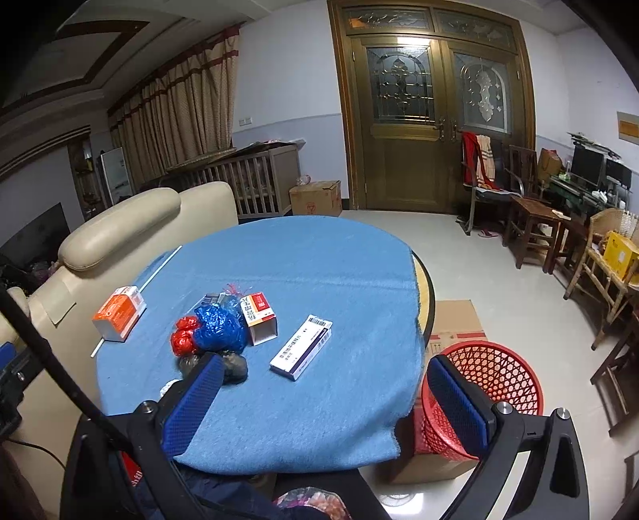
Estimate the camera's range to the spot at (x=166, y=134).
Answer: 255.4 centimeters
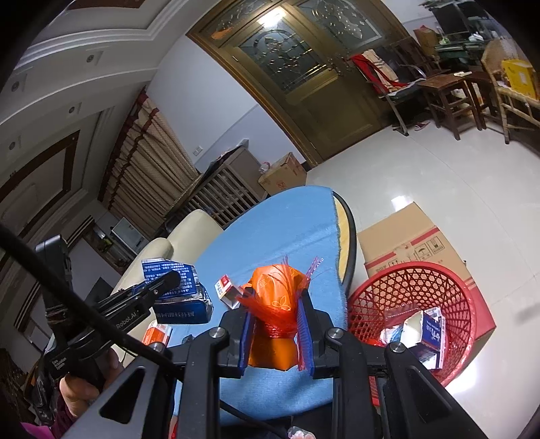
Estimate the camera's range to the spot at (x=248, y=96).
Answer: 226.1 centimeters
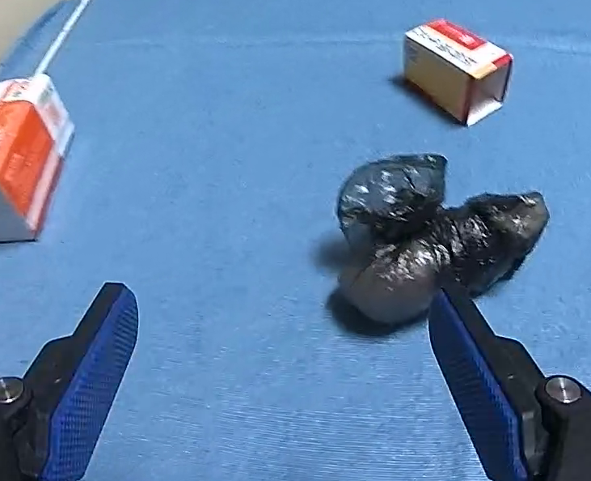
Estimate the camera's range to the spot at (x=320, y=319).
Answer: 30.1 centimeters
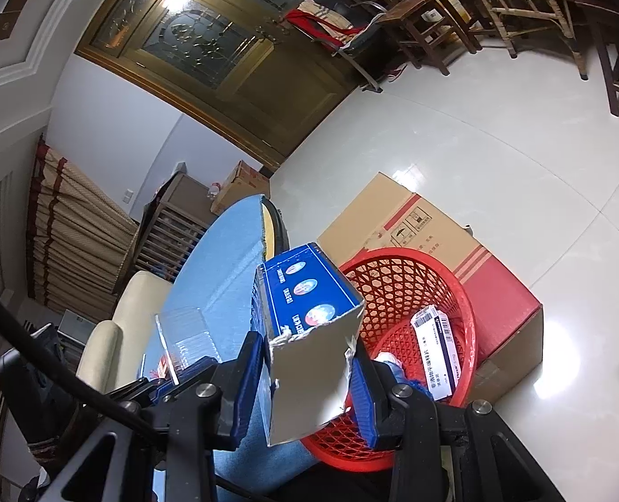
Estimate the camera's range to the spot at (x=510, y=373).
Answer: 36.4 centimeters
